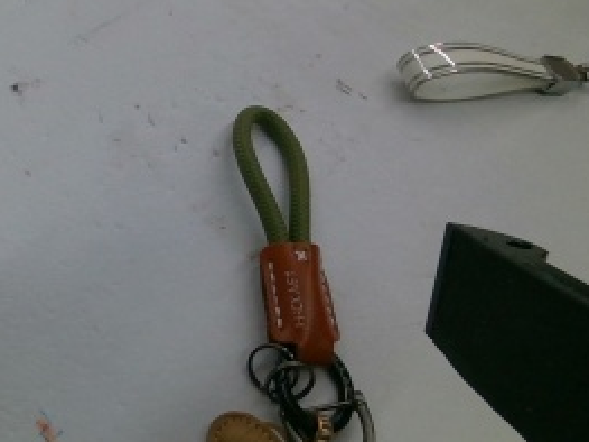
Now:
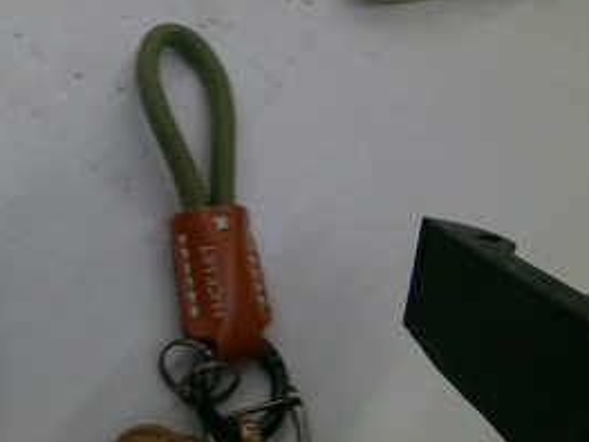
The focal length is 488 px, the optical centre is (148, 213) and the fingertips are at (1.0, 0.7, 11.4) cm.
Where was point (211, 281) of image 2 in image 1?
[293, 299]
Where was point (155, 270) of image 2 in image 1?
[244, 292]
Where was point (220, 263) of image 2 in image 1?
[300, 286]
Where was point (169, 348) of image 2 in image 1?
[256, 352]
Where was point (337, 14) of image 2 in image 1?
[387, 108]
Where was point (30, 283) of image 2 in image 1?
[144, 294]
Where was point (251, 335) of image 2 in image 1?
[324, 347]
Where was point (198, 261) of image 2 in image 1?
[282, 283]
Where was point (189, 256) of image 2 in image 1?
[275, 280]
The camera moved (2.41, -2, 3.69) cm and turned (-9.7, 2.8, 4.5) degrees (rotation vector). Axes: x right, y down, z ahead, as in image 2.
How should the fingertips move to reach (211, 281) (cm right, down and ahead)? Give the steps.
In image 1: (293, 299)
Lens distortion: small
Without the rotation = (293, 299) rotated by (9.7, -2.8, -4.5) degrees = (269, 205)
Disparity in y = 205 - 281 = -76 px
Pixels from centre = 205 - 213 = -8 px
Depth = (focal length * move down - pixels from centre * move ahead) / disparity = (488 * (-2) - (-8) * 3.69) / (-76) = (-976 - (-29.52)) / (-76) = -946.48 / (-76) = 12.5 cm
Right of the camera = (x - centre x) * depth / focal length = (211 - 148) * 12.5 / 488 = 1.6 cm
Down from the camera = (y - centre y) * depth / focal length = (281 - 213) * 12.5 / 488 = 1.7 cm
Offset = (right, down, depth) - fingertips = (1.6, 1.7, 12.5) - (1.0, 0.7, 11.4) = (0.6, 1.0, 1.1) cm
If I closed now, would that point be between the fingertips? maybe
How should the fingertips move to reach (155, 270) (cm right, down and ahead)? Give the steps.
In image 1: (244, 292)
Lens distortion: small
Without the rotation = (244, 292) rotated by (9.7, -2.8, -4.5) degrees = (221, 202)
Disparity in y = 202 - 270 = -68 px
Pixels from centre = 202 - 213 = -11 px
Depth = (focal length * move down - pixels from centre * move ahead) / disparity = (488 * (-2) - (-11) * 3.69) / (-68) = (-976 - (-40.59)) / (-68) = -935.41 / (-68) = 13.8 cm
Right of the camera = (x - centre x) * depth / focal length = (155 - 148) * 13.8 / 488 = 0.2 cm
Down from the camera = (y - centre y) * depth / focal length = (270 - 213) * 13.8 / 488 = 1.6 cm
Offset = (right, down, depth) - fingertips = (0.2, 1.6, 13.8) - (1.0, 0.7, 11.4) = (-0.8, 0.9, 2.4) cm
If I closed now, would that point be between the fingertips? no
